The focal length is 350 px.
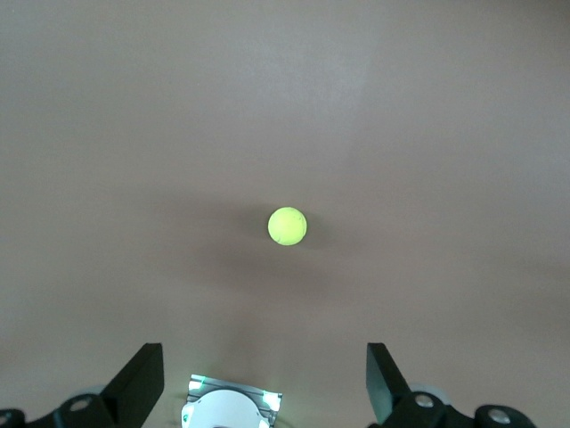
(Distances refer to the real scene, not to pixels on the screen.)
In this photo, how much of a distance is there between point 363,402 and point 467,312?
0.284 metres

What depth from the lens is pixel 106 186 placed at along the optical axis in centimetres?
60.9

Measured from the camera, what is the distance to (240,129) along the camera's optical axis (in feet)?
1.912

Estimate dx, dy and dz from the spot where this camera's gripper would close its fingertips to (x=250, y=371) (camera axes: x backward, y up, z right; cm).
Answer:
(-54.0, -25.2, -6.6)

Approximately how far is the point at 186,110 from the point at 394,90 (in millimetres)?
345

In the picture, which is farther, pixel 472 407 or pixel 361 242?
pixel 472 407

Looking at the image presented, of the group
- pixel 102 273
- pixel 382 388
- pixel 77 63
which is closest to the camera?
pixel 382 388

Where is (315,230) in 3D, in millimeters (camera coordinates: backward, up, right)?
(-627, -23, 51)

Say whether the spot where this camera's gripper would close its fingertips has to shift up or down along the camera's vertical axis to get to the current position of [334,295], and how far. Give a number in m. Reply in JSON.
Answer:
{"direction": "down", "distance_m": 0.086}

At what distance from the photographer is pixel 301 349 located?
27.14 inches

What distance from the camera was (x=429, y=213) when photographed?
617mm

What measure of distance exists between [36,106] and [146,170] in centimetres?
20.7

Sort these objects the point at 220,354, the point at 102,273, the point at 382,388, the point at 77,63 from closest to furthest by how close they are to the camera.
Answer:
the point at 382,388 < the point at 77,63 < the point at 102,273 < the point at 220,354

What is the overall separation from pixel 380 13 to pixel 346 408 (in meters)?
0.748

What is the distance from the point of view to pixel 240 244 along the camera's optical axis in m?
0.635

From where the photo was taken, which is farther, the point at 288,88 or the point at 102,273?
the point at 102,273

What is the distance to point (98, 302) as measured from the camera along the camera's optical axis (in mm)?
667

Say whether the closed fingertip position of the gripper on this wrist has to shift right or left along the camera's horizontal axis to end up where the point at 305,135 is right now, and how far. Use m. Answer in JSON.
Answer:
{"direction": "right", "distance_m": 0.041}

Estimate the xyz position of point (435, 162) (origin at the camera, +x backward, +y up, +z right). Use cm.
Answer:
(-59.4, 9.5, 25.4)

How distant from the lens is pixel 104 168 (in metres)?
0.601

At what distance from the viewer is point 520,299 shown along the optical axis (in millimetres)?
658

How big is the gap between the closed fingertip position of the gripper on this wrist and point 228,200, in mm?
469

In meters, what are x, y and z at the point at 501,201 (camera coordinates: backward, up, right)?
(-0.610, 0.028, 0.381)

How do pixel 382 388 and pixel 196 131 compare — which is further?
pixel 196 131

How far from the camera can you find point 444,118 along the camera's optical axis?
0.575 m

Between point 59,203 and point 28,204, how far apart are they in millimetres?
57

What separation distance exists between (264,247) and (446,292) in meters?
0.358
